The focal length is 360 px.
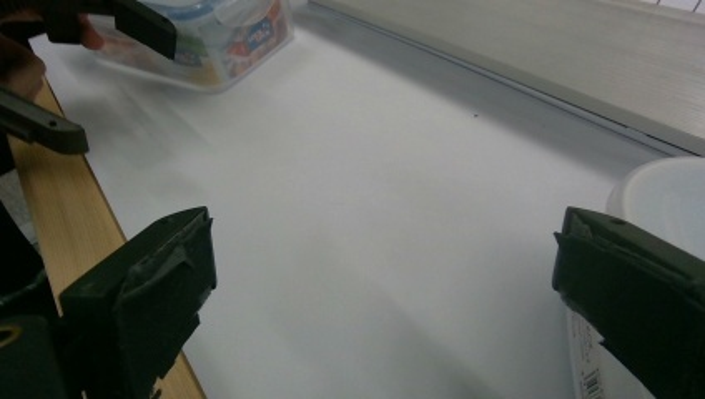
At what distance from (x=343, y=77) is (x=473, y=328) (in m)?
0.21

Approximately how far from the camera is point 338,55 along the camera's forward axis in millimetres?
312

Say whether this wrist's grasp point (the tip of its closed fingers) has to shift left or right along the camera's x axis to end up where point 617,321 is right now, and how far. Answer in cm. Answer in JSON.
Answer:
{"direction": "right", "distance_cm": 4.5}

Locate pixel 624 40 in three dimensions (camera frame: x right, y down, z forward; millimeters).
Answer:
(197, -114, 259)

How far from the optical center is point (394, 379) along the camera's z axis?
0.14m

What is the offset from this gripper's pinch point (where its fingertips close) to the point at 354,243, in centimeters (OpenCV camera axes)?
(-0.7, 1.6, 7.4)

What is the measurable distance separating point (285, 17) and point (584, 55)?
0.24 m

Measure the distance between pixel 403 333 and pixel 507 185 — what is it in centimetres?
10.4

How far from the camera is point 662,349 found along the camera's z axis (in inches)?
2.50

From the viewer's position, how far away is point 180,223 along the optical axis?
0.265 feet

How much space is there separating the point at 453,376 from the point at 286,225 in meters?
0.11

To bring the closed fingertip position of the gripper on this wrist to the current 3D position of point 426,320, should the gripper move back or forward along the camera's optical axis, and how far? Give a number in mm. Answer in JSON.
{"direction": "forward", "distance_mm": 46}

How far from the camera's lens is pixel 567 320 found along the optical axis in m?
0.15

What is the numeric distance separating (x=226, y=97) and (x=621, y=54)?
28.8 centimetres

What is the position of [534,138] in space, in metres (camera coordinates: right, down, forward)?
(0.113, -0.037, 0.224)

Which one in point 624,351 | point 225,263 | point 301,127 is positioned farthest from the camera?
point 301,127

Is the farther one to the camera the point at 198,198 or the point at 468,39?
the point at 468,39

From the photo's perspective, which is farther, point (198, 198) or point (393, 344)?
point (198, 198)

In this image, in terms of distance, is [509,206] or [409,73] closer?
[509,206]

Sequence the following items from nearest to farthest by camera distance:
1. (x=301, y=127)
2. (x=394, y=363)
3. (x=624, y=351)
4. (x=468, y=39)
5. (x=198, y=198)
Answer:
(x=624, y=351) → (x=394, y=363) → (x=198, y=198) → (x=301, y=127) → (x=468, y=39)

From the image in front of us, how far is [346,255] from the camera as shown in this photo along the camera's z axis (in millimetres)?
183

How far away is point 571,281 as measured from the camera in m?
0.09

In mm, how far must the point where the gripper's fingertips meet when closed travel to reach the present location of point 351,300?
69

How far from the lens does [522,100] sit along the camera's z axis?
0.818 ft

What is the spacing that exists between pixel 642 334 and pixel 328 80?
0.858ft

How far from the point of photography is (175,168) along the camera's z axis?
237mm

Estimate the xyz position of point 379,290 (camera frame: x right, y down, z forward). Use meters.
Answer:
(0.013, 0.043, 0.169)
